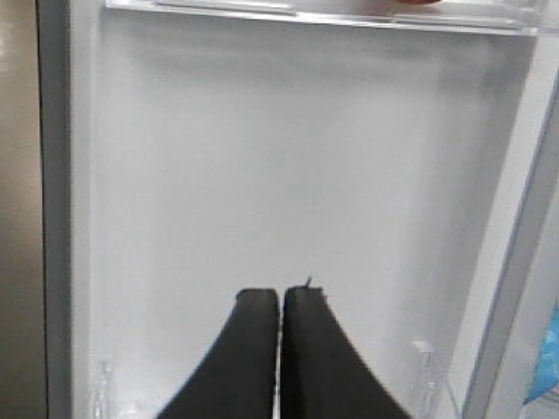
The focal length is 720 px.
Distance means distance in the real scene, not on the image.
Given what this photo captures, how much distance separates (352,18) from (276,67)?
0.327 ft

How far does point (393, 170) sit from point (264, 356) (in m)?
0.458

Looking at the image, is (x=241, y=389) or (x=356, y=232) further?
(x=356, y=232)

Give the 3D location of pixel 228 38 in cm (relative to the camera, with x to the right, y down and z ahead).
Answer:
(-3.3, -11.2, 46.9)

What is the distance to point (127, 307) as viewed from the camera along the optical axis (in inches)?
21.84

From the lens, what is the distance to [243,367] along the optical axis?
0.299 feet

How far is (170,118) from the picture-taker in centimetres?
49.0

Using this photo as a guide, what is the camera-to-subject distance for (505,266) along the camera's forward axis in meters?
0.597

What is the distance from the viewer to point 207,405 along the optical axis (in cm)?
8.3

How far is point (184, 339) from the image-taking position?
22.78 inches

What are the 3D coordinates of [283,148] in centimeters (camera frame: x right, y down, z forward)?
(0.3, -4.4, 51.8)

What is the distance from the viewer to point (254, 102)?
0.496 metres

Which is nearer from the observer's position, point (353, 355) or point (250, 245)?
point (353, 355)

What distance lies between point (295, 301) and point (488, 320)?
538 millimetres

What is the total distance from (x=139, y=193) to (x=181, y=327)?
12.2 cm

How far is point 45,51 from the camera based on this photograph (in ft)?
1.453

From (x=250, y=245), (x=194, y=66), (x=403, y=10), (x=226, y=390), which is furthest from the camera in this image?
(x=250, y=245)

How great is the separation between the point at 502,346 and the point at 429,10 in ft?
1.085

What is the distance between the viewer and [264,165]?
52.2cm

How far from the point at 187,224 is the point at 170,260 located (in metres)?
0.033

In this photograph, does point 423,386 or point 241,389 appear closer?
point 241,389

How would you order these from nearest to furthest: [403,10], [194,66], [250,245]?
1. [403,10]
2. [194,66]
3. [250,245]

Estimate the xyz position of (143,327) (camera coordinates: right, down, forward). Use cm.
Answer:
(-10.4, 9.1, 56.6)
